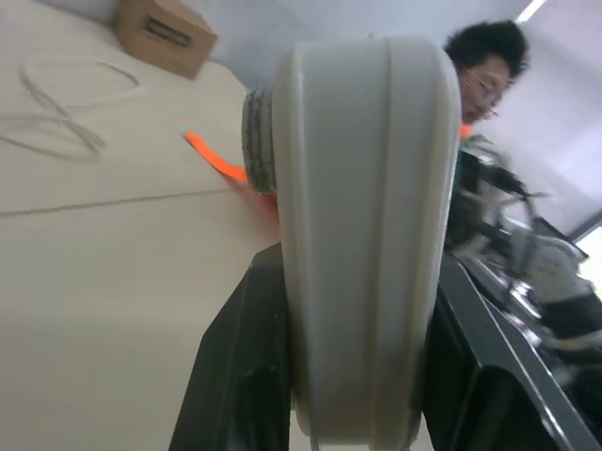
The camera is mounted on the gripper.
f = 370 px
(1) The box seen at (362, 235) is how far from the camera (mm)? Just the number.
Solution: 58
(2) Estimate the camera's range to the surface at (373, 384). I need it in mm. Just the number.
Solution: 65
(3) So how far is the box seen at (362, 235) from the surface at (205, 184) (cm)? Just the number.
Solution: 37.6
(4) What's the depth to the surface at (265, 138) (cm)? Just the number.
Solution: 6.2
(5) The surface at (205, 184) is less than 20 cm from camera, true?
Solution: No
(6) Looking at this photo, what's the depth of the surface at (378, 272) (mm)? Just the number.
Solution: 59
